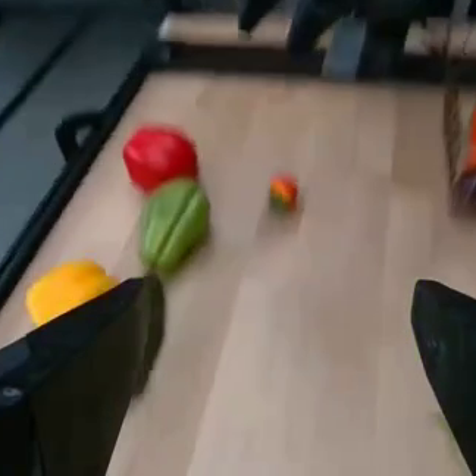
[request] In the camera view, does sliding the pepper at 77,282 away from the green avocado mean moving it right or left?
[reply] Left.
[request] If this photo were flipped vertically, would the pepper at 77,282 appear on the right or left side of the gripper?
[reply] Left.
